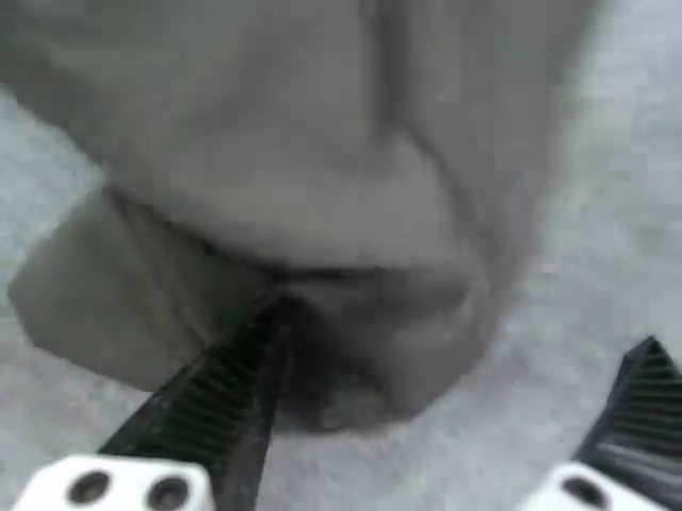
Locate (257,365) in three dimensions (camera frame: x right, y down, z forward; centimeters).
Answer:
(-1.7, 2.5, 10.6)

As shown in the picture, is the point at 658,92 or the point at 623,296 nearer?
the point at 658,92

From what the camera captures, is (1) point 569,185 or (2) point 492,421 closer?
(1) point 569,185

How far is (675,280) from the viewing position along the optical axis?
0.150 metres

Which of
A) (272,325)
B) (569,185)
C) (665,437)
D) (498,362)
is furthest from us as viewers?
(498,362)

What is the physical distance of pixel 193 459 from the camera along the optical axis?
0.081m

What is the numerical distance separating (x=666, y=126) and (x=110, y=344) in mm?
178

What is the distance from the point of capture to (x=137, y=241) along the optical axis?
145 millimetres

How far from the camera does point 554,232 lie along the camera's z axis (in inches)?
5.70

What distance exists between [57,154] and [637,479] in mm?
156

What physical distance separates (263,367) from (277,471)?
0.322 ft

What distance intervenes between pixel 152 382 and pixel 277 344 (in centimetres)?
6.9

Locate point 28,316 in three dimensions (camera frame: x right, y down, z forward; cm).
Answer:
(-9.9, 2.1, 15.7)

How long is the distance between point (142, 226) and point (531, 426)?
0.486ft

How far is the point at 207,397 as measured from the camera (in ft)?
0.309

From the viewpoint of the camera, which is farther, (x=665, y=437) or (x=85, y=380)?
(x=85, y=380)

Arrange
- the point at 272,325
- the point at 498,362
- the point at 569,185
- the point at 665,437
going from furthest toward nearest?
the point at 498,362 > the point at 569,185 > the point at 272,325 > the point at 665,437

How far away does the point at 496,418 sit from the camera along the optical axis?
0.567ft

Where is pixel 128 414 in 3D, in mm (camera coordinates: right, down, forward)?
(-74, 59, 175)

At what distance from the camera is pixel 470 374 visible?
166 mm

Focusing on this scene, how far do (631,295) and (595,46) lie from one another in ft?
0.251

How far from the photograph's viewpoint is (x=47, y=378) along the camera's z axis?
0.556ft

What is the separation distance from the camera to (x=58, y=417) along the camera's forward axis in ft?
0.579
